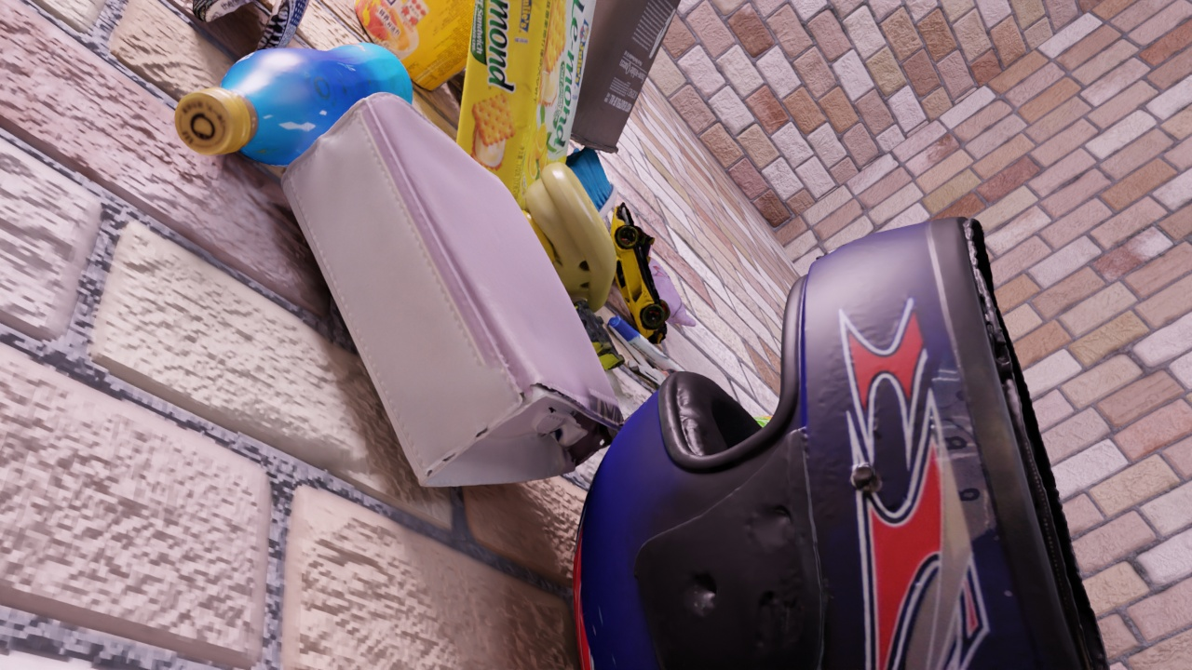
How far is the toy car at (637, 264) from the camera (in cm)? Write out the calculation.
Edge pixels: (621, 202), (653, 344)
True span parallel to the image plane ~ 15.3 cm
Apparent span = sqrt((653 - 621)**2 + (344 - 202)**2) = 146 px
Focal length ~ 850 px
Distance from the camera = focal length * true span / apparent span = 850 * 15.3 / 146 = 89.1 cm
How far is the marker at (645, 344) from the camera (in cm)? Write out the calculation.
Edge pixels: (610, 317), (674, 371)
True span parallel to the image plane ~ 8.6 cm
Apparent span = sqrt((674 - 610)**2 + (371 - 317)**2) = 84 px
Distance from the camera = focal length * true span / apparent span = 850 * 8.6 / 84 = 87.0 cm
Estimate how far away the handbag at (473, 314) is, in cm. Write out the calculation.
Edge pixels: (359, 101), (535, 481)
True span parallel to the image plane ~ 23.3 cm
Apparent span = sqrt((535 - 359)**2 + (481 - 101)**2) = 419 px
Distance from the camera = focal length * true span / apparent span = 850 * 23.3 / 419 = 47.3 cm
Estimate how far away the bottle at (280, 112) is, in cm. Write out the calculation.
Edge pixels: (190, 148), (386, 49)
True span parallel to the image plane ~ 12.9 cm
Apparent span = sqrt((386 - 190)**2 + (148 - 49)**2) = 220 px
Distance from the camera = focal length * true span / apparent span = 850 * 12.9 / 220 = 49.8 cm
